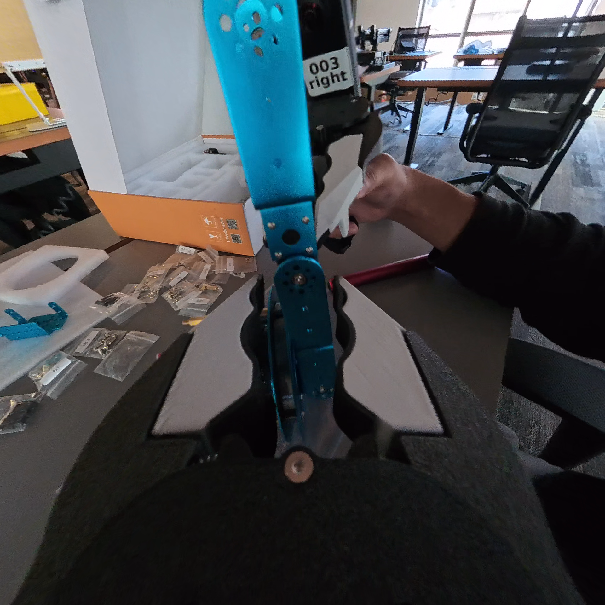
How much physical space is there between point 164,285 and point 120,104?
29.6 cm

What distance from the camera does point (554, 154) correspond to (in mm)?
1511

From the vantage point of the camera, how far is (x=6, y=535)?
7.35 inches

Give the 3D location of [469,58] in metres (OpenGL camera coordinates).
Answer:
(1.775, 2.583, -2.690)

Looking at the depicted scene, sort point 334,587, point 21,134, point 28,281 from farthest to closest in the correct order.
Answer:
point 21,134
point 28,281
point 334,587

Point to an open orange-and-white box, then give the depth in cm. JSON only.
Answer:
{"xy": [170, 209], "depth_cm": 38.8}

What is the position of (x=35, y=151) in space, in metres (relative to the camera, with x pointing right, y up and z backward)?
(-0.910, 0.514, -0.863)

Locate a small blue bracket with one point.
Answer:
(32, 320)

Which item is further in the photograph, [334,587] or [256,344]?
[256,344]

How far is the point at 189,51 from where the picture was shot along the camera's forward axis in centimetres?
46.6

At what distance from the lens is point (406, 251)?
15.64 inches

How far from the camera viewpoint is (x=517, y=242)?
0.274m

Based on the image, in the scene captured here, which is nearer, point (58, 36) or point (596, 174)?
point (58, 36)

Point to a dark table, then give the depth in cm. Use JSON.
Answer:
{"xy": [425, 314], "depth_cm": 30.9}

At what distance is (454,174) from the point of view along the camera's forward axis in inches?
94.20

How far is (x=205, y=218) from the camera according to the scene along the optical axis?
378mm

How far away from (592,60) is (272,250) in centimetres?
212.8

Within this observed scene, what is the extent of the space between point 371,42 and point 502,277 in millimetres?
4341

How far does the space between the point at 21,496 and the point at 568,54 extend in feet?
7.553

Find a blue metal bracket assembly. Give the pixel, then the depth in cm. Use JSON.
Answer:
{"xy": [262, 118], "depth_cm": 9.1}

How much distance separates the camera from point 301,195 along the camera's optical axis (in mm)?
107
